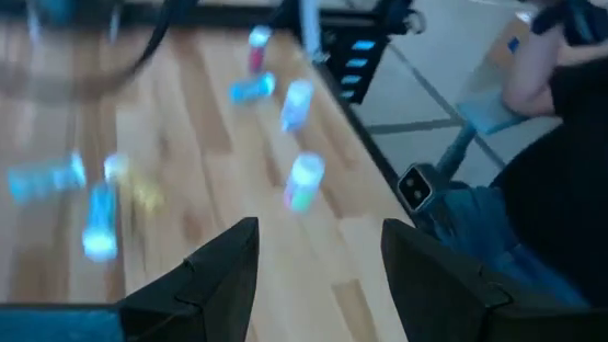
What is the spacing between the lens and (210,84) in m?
0.52

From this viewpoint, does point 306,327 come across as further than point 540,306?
Yes

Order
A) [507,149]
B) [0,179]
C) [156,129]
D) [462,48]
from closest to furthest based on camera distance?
1. [0,179]
2. [156,129]
3. [507,149]
4. [462,48]

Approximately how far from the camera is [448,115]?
2289 mm

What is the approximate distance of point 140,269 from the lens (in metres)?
0.32

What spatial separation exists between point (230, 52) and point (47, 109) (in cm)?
28.6

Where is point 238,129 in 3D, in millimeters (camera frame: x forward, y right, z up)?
(470, -88, 55)

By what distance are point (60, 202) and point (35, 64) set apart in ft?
0.81

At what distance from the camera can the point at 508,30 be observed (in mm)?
2912

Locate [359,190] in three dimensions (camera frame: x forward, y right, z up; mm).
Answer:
(448, 70, -24)

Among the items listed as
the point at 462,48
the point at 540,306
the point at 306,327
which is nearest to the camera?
the point at 540,306

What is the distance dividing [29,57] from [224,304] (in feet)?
1.88

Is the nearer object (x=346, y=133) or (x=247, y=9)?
(x=346, y=133)

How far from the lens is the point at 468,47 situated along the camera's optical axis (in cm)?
311.3

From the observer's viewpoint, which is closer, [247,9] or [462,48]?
[247,9]

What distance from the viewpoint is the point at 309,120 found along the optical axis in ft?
1.70

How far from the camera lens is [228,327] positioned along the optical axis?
0.07m

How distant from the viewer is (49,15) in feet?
1.69

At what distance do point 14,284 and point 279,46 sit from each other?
1.713 ft

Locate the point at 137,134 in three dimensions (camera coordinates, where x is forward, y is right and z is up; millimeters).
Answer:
(425, -203, 45)

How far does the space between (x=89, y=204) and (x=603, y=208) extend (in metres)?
0.63

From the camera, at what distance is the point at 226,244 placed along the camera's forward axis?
83 mm

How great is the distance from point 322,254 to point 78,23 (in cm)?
50.8
